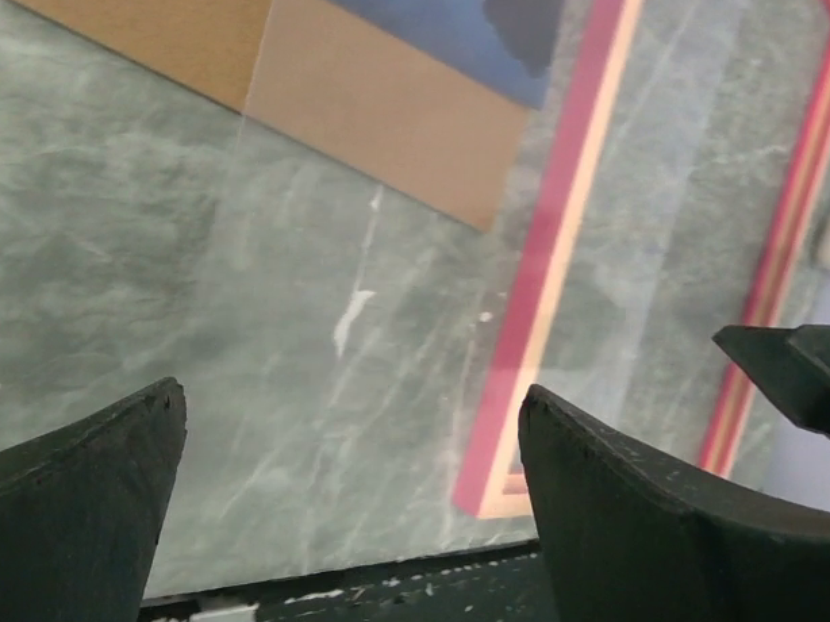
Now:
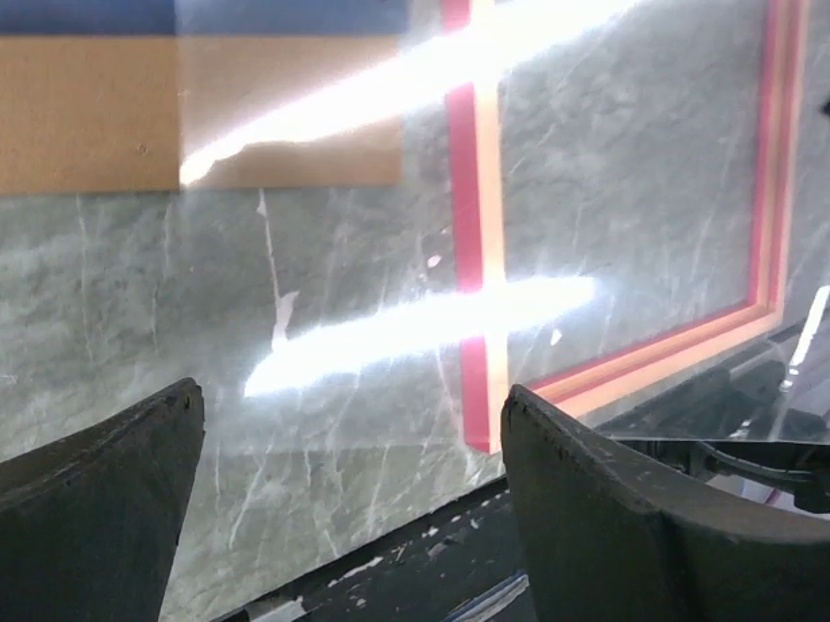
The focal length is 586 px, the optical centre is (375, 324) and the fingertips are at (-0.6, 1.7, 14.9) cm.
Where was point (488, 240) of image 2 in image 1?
[539, 318]
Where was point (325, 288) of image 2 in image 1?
[395, 299]
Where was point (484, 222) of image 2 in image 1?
[541, 301]
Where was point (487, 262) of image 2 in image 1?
[534, 334]
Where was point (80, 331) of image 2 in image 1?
[183, 242]
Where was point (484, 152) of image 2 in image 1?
[561, 240]
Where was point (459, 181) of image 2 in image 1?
[528, 256]
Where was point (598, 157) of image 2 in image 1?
[630, 286]
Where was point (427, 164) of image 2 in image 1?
[509, 229]
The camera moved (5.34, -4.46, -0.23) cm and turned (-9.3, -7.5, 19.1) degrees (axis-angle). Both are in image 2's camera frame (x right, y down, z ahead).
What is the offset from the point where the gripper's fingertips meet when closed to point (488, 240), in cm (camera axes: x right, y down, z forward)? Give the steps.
Same point in image 1: (539, 318)
Lens distortion: small
Corrected for the turn = (539, 318) rotated by (9.3, 7.5, -19.1) degrees = (601, 150)
Shift in x = 601 - 488 = 113 px
Pixels from centre = 601 - 375 = 226 px
Depth = (focal length * move right - pixels from centre * move ahead) / shift = (586 * 5.34 - 226 * (-0.23)) / 113 = (3129.24 - (-51.98)) / 113 = 3181.22 / 113 = 28.2 cm
Right of the camera = (x - centre x) * depth / focal length = (488 - 375) * 28.2 / 586 = 5.4 cm
Down from the camera = (y - centre y) * depth / focal length = (240 - 324) * 28.2 / 586 = -4.0 cm
Offset = (right, down, depth) - fingertips = (5.4, -4.0, 28.2) - (-0.6, 1.7, 14.9) = (6.0, -5.7, 13.3) cm
Between the fingers? no
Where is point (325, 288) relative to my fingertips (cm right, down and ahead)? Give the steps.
Same point in image 1: (395, 299)
Lens distortion: small
Corrected for the turn = (395, 299) rotated by (9.3, 7.5, -19.1) degrees = (447, 185)
Shift in x = 447 - 325 = 122 px
Pixels from centre = 447 - 375 = 72 px
Depth = (focal length * move right - pixels from centre * move ahead) / shift = (586 * 5.34 - 72 * (-0.23)) / 122 = (3129.24 - (-16.56)) / 122 = 3145.8 / 122 = 25.8 cm
Right of the camera = (x - centre x) * depth / focal length = (325 - 375) * 25.8 / 586 = -2.2 cm
Down from the camera = (y - centre y) * depth / focal length = (288 - 324) * 25.8 / 586 = -1.6 cm
Offset = (right, down, depth) - fingertips = (-2.2, -1.6, 25.8) - (-0.6, 1.7, 14.9) = (-1.6, -3.3, 10.9) cm
Between the fingers? no
